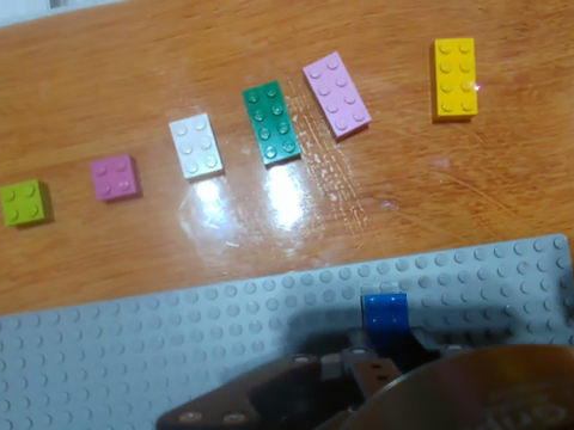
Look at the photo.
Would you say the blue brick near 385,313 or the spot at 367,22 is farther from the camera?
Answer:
The spot at 367,22
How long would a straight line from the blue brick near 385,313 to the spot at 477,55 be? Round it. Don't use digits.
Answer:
Twelve centimetres
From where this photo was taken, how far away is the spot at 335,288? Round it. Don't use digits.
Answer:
Twenty-two centimetres
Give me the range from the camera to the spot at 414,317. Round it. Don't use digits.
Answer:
Twenty-two centimetres
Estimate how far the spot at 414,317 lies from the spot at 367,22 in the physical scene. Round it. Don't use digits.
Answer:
Thirteen centimetres
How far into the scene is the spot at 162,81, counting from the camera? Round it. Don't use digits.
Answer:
Twenty-three centimetres
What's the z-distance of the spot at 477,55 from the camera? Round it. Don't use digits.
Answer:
Twenty-three centimetres
